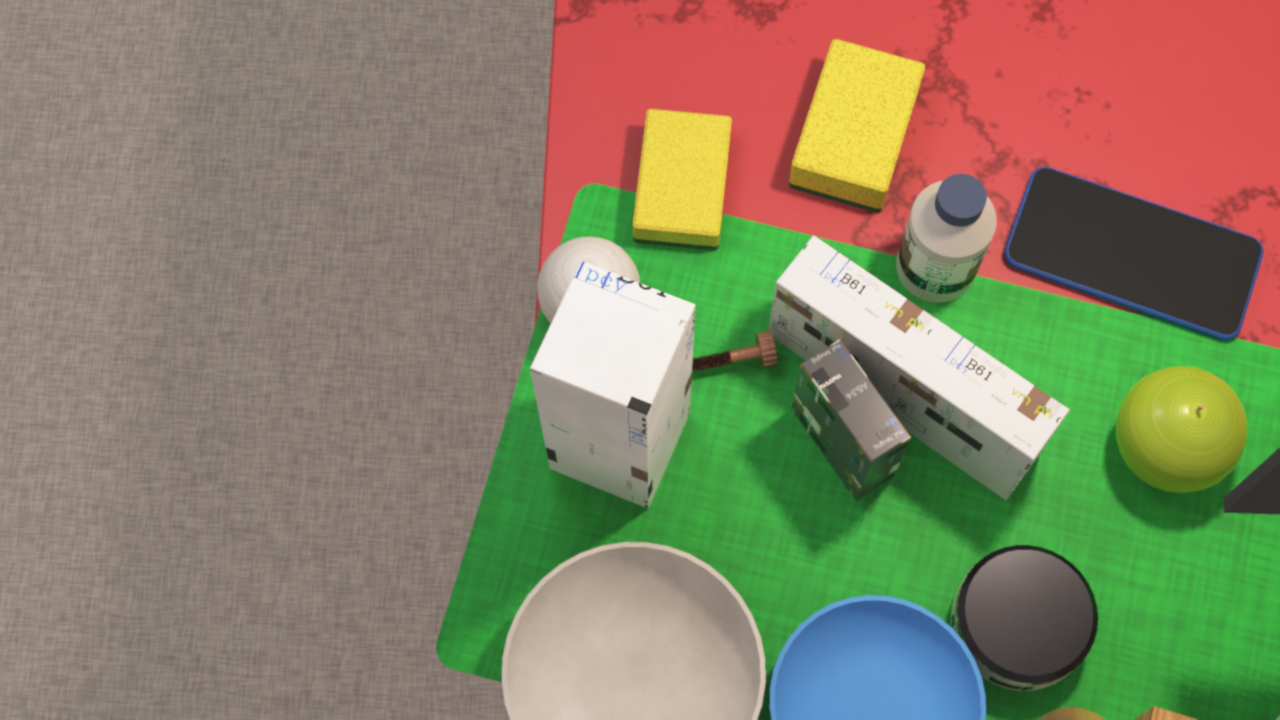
Need to know how long the phone near 1134,253 is before moving on. [millimeters] Format: JSON
=> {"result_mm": 160}
How big is the box near 917,367 along its longest side (millimeters)? Format: JSON
=> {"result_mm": 187}
